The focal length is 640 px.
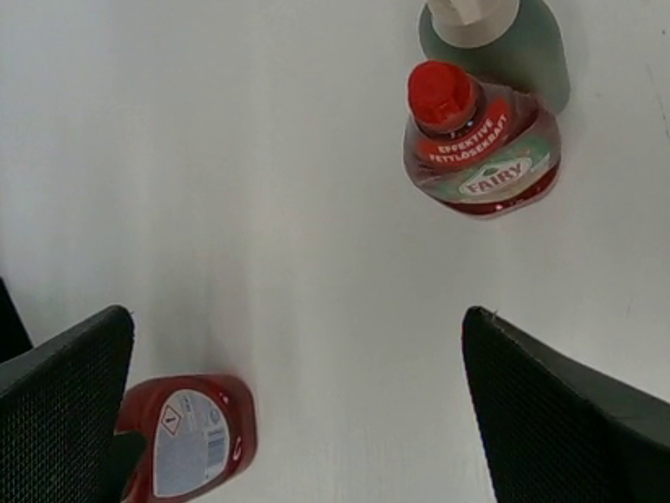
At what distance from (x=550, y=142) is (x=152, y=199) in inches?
14.69

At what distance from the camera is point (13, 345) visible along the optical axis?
627mm

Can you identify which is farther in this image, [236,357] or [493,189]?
[236,357]

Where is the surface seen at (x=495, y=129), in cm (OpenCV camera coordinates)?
(7.9, -6.0, 31.6)

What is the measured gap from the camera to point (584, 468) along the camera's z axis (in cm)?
8.8

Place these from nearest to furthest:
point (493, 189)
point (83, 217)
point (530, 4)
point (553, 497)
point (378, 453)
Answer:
point (553, 497) < point (530, 4) < point (493, 189) < point (378, 453) < point (83, 217)

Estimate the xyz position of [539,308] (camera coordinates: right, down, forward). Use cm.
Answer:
(14.3, 4.0, 45.5)

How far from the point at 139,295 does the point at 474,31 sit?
1.309 feet

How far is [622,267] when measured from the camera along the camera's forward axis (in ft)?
1.434

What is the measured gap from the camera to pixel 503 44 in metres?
0.345

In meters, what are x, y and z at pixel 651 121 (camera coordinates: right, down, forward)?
(0.215, -0.089, 0.439)

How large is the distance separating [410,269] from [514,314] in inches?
3.29

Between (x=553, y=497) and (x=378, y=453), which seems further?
(x=378, y=453)

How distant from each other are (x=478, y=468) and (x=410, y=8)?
1.174ft

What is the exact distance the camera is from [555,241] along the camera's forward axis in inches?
17.93

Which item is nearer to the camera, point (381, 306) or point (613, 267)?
point (613, 267)

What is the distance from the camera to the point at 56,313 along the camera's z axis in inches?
24.91

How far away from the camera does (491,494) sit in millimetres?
454

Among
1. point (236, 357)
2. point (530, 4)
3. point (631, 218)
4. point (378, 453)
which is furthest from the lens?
point (236, 357)

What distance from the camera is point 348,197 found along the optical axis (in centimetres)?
52.1

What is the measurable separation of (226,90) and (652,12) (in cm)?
34.7

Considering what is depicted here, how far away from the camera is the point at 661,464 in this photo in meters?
0.070

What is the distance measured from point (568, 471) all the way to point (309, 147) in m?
0.465
